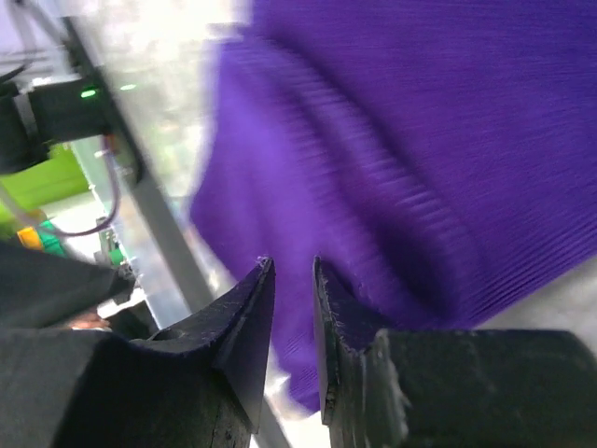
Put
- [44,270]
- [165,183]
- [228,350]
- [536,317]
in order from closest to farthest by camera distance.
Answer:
[228,350] → [536,317] → [44,270] → [165,183]

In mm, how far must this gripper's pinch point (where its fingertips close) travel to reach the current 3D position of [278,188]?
35

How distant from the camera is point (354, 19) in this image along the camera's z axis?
11.4 centimetres

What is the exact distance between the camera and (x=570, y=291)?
0.320 feet

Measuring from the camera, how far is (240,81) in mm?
146

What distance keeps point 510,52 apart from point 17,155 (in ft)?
1.415

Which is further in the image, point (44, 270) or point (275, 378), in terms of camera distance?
point (275, 378)

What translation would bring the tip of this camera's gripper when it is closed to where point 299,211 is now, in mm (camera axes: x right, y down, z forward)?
(3, -23, 2)

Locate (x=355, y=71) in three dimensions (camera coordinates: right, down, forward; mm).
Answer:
(16, -49, 118)

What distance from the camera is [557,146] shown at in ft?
0.273

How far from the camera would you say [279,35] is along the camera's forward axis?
13.8 centimetres

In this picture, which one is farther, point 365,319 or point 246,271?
point 246,271

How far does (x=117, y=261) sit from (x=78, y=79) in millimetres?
567

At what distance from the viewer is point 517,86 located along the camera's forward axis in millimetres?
86

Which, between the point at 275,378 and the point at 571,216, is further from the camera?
the point at 275,378

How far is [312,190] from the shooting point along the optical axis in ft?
0.434

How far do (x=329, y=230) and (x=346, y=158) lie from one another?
0.027 meters

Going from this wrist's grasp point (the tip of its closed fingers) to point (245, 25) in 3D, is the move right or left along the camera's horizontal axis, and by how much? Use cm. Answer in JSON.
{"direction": "left", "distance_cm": 2.0}

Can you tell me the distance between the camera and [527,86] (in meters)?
0.084

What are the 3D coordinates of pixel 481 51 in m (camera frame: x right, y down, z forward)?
(0.043, -0.042, 0.089)

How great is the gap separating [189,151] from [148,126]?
0.093m

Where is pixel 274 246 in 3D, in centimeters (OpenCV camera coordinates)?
(-1.5, 1.2, 18.2)

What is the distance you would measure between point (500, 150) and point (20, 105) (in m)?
0.429

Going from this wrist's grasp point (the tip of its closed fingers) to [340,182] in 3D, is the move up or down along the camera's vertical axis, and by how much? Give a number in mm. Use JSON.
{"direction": "up", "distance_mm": 32}

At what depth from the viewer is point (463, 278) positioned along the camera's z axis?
0.359 feet

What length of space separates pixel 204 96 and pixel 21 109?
25.1 centimetres

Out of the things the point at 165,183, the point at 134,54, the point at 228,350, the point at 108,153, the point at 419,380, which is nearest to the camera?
the point at 419,380
